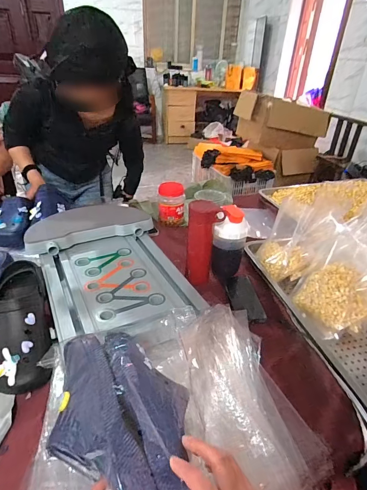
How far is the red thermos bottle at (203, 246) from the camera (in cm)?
75.6
